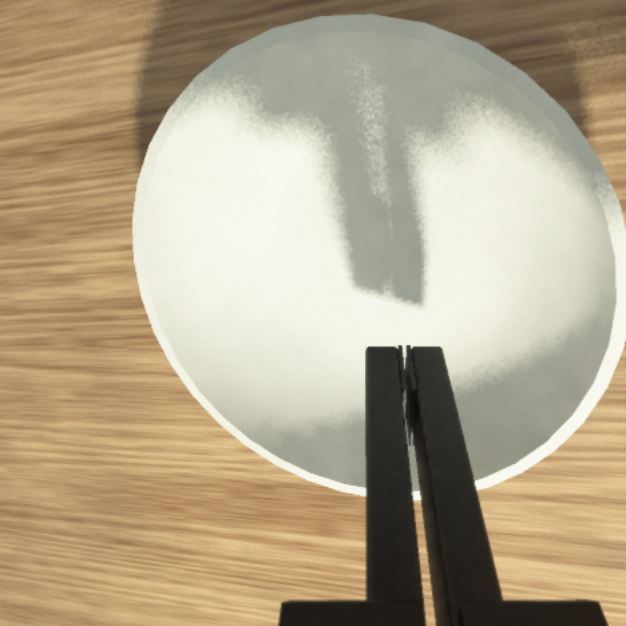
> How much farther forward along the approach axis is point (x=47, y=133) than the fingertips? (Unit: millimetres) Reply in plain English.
Estimated 63 mm.
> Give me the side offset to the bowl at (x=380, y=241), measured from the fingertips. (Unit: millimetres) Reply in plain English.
5 mm to the left, roughly.
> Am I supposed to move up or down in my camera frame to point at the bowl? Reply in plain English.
Up.
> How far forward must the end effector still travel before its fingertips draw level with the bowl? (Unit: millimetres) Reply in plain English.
28 mm ahead.
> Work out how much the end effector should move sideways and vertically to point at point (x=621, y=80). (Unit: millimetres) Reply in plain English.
49 mm to the right and 67 mm up, roughly.
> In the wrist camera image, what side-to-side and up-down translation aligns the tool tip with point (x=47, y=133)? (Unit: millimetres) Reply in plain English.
109 mm to the left and 48 mm up.
